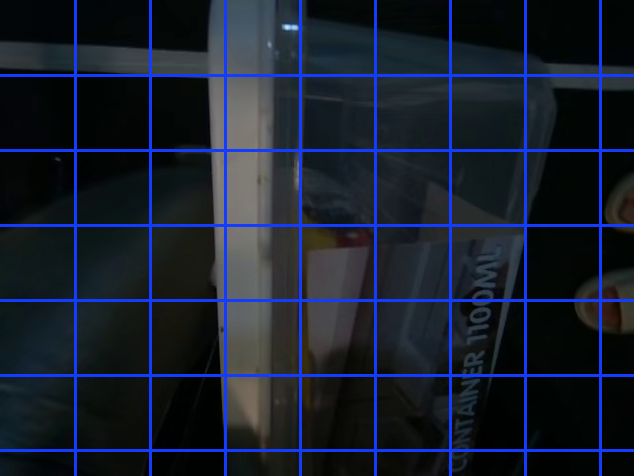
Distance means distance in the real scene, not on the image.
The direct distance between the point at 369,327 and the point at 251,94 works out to 4.2 centimeters.
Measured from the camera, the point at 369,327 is 6.6 centimeters away.
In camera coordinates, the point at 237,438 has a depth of 6.9 centimeters.
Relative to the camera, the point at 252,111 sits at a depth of 6.3 centimeters.
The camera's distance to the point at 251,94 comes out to 6.3 centimeters.
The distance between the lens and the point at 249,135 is 6.3 centimeters.
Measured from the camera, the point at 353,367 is 6.9 centimeters away.
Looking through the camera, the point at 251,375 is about 6.7 centimeters away.
